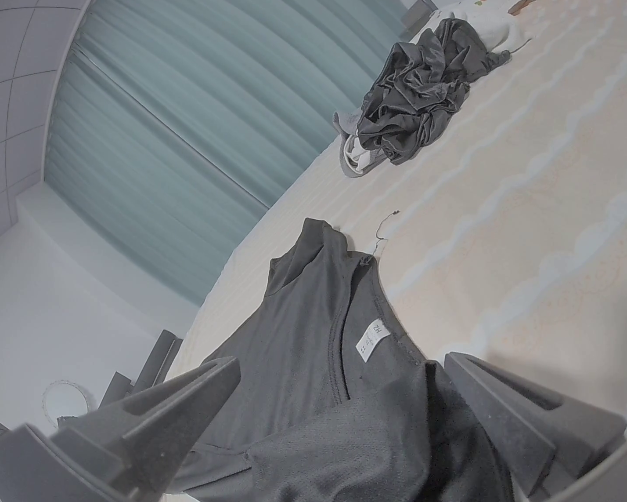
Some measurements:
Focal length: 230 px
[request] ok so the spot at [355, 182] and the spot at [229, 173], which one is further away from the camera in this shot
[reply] the spot at [229, 173]
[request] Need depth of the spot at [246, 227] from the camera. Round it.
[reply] 1.9 m
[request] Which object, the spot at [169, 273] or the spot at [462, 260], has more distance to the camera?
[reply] the spot at [169, 273]
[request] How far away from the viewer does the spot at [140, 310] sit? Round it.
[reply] 2.1 m
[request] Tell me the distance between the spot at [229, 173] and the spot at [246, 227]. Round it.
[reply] 0.5 m
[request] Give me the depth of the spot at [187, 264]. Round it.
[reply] 2.2 m
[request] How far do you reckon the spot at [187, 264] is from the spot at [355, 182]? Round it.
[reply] 2.2 m
